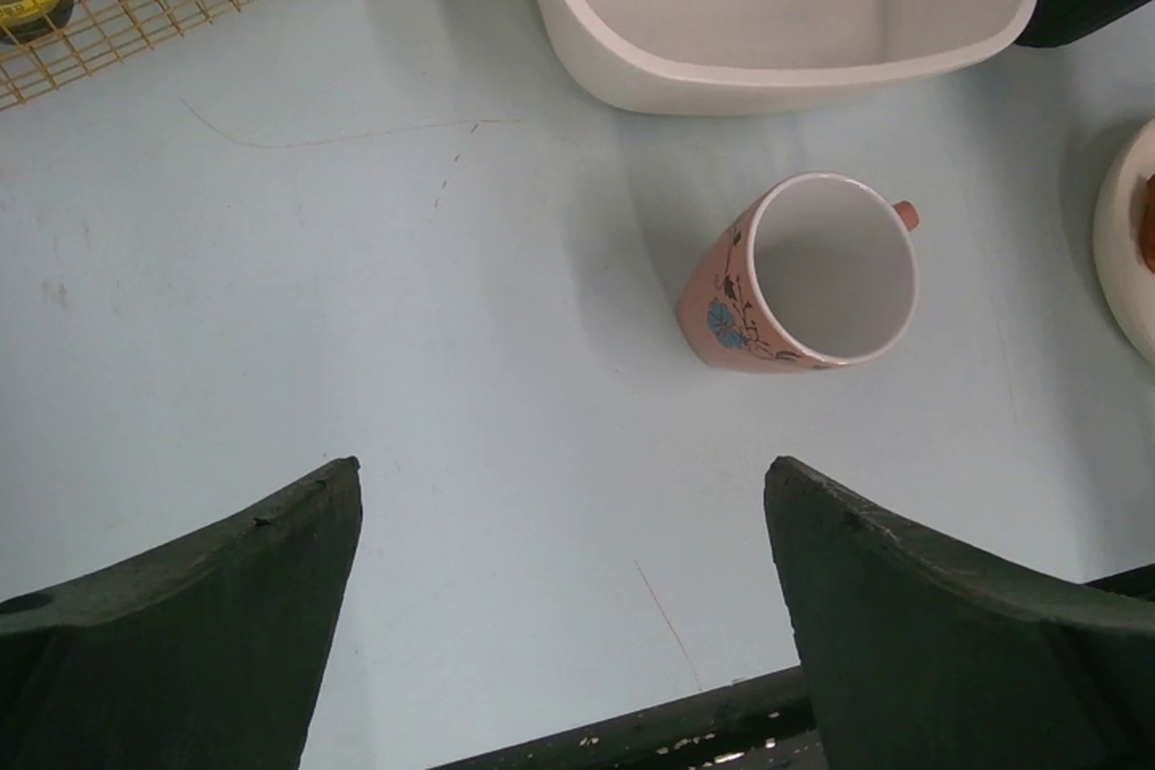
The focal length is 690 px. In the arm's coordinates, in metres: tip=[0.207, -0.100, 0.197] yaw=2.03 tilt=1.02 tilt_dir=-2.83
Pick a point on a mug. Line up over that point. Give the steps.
Mug: at (802, 287)
Where the gripper would land: (472, 477)
Offset right in the image ≈ 0.161 m
Offset up in the image ≈ 0.096 m
Image right, in the arm's axes = (cos(yaw), sin(yaw)) = (cos(2.03), sin(2.03)) = (-0.443, 0.896)
Image up, in the arm's axes = (-sin(yaw), cos(yaw)) = (-0.896, -0.443)
Move = offset right × image right + offset up × image up = 0.161 × (-0.443, 0.896) + 0.096 × (-0.896, -0.443) = (-0.157, 0.102) m
Goal = tip + move = (0.207, -0.100) + (-0.157, 0.102) = (0.050, 0.002) m
Length of the move = √((-0.157)² + 0.102²) = 0.187 m
Already lined up (within 0.02 m)? 0.187 ≥ 0.02, so no
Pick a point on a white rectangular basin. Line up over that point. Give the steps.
White rectangular basin: at (873, 40)
Where the gripper would land: (472, 477)
Offset right in the image ≈ 0.243 m
Offset up in the image ≈ 0.270 m
Image right, in the arm's axes = (cos(yaw), sin(yaw)) = (cos(2.03), sin(2.03)) = (-0.443, 0.896)
Image up, in the arm's axes = (-sin(yaw), cos(yaw)) = (-0.896, -0.443)
Move = offset right × image right + offset up × image up = 0.243 × (-0.443, 0.896) + 0.270 × (-0.896, -0.443) = (-0.350, 0.098) m
Goal = tip + move = (0.207, -0.100) + (-0.350, 0.098) = (-0.143, -0.002) m
Length of the move = √((-0.350)² + 0.098²) = 0.363 m
Already lined up (within 0.02 m)? 0.363 ≥ 0.02, so no
